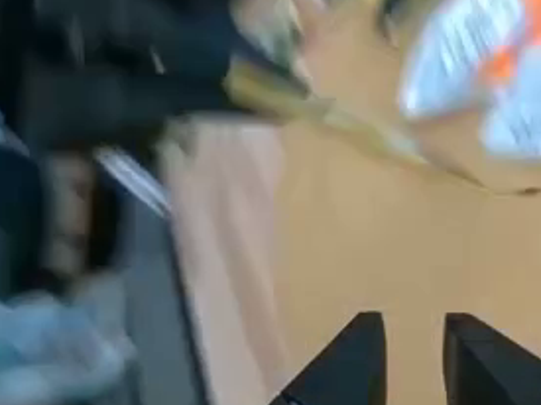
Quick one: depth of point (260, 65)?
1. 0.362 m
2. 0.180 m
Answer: 2. 0.180 m
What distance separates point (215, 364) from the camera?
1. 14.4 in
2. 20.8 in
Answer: 2. 20.8 in
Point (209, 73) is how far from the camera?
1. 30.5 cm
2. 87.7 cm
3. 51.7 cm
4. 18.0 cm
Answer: 4. 18.0 cm
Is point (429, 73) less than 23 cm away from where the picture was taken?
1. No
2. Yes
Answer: 1. No
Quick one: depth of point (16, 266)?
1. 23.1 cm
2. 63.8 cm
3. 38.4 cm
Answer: 1. 23.1 cm
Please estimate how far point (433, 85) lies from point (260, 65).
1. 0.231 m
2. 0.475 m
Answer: 1. 0.231 m
